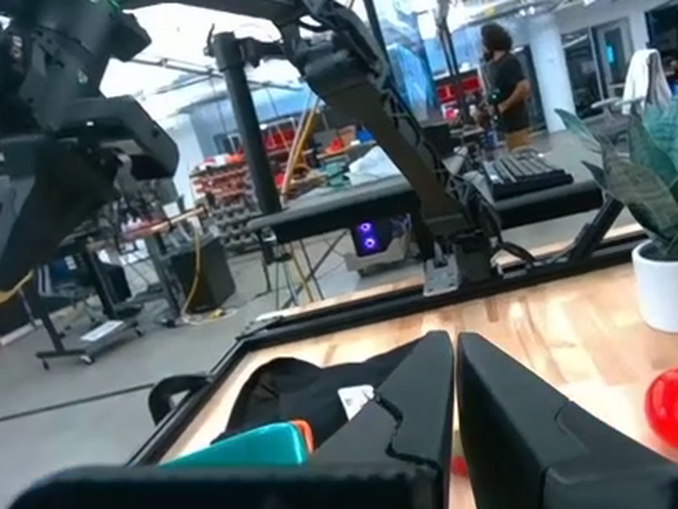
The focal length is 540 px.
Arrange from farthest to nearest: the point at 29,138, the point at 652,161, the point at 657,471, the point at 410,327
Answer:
the point at 410,327 → the point at 652,161 → the point at 29,138 → the point at 657,471

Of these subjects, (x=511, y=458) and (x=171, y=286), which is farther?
(x=171, y=286)

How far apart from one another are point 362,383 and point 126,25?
39.7 cm

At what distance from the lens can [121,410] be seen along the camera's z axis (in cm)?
303.3

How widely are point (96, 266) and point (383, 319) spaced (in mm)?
4262

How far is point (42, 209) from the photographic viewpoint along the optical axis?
0.988 ft

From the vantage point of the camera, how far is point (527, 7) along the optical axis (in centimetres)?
418.4

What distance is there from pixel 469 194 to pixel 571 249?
181 mm

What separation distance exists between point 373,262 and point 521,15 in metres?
2.410

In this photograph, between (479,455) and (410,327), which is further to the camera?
(410,327)

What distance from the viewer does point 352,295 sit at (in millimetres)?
909

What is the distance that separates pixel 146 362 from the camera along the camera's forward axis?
3.711m

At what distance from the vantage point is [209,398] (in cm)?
69.8

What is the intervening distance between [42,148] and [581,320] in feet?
1.791

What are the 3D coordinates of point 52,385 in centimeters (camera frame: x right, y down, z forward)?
(-187.4, 86.7, 376.2)

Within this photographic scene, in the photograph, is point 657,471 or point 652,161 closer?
point 657,471

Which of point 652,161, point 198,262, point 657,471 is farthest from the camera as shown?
point 198,262

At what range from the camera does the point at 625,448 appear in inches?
2.27

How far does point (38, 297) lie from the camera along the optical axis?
4433 millimetres

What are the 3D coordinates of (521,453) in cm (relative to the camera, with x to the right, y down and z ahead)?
(2.2, 2.4, 6.1)

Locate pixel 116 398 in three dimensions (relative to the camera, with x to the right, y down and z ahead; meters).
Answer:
(-1.252, 0.825, 3.211)

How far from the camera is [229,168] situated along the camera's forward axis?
4.937 metres

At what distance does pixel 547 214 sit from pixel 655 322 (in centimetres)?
48.4
